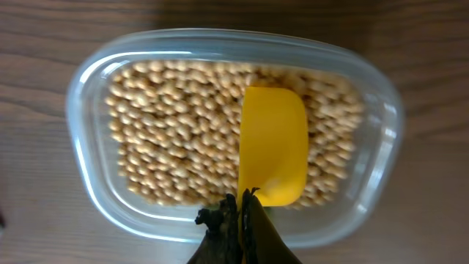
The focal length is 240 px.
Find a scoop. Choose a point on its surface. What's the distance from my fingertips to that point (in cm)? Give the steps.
Where the fingertips would meet: pixel (231, 218), depth ≈ 9.5 cm
Scoop: pixel (274, 123), depth ≈ 11.6 cm
Forward = object depth − fingertip depth = 11.6 − 9.5 = 2.1 cm
Right of the fingertips ≈ 2.1 cm
Down from the fingertips ≈ -3.8 cm
Total distance = √(forward² + right² + down²) = √(2.1² + 2.1² + (-3.8)²) = 4.8 cm
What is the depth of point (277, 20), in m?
0.158
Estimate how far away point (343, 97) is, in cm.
12.1
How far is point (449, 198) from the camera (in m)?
0.221
